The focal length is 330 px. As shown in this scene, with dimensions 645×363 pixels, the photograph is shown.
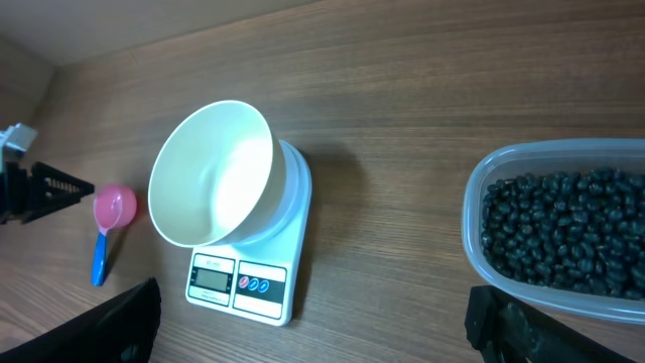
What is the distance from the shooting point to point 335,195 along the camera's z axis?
392 mm

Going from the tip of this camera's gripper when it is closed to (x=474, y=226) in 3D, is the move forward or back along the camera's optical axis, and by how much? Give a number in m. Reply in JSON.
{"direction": "forward", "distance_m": 0.157}

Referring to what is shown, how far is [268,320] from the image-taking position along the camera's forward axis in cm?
35.6

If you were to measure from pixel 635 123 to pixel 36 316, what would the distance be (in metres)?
0.86

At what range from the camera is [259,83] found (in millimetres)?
514

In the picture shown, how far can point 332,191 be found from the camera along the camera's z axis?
39.6 centimetres

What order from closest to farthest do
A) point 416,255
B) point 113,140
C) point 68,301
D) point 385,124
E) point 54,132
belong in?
point 416,255 < point 385,124 < point 68,301 < point 113,140 < point 54,132

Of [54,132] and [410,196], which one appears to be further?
[54,132]

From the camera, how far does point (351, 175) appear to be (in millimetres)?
392

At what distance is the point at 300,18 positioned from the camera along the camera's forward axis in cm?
52.4

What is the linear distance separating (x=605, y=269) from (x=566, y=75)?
0.20 m

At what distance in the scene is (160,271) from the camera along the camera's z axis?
0.47 m

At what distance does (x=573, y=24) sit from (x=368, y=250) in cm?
32.2

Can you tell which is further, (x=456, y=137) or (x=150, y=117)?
(x=150, y=117)

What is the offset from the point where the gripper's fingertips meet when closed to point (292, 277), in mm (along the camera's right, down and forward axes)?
(-29, 71, 263)

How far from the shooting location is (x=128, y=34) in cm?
69.6

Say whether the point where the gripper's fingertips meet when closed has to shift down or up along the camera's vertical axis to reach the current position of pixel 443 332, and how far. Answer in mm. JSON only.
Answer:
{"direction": "down", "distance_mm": 104}

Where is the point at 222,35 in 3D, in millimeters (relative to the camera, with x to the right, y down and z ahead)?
(-179, -268, 600)

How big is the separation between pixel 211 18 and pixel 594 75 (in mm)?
589

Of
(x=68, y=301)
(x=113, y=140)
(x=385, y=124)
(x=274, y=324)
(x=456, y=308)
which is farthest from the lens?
(x=113, y=140)

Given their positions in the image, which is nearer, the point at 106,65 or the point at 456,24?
the point at 456,24

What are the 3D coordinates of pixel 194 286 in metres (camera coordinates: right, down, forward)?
(-0.158, 0.134, 0.411)

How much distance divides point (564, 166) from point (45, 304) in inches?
29.90

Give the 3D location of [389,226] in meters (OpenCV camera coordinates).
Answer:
(0.076, 0.049, 0.352)

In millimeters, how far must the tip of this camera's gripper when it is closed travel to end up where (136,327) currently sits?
48

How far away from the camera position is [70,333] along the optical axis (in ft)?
0.21

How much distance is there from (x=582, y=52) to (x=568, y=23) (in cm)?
4.0
